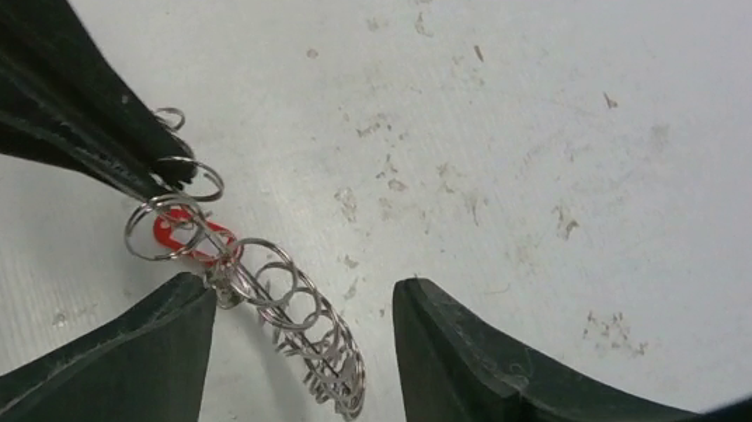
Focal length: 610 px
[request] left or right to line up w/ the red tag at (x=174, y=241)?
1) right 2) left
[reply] 2) left
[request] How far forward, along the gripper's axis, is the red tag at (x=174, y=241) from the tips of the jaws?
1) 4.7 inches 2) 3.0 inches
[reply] 1) 4.7 inches
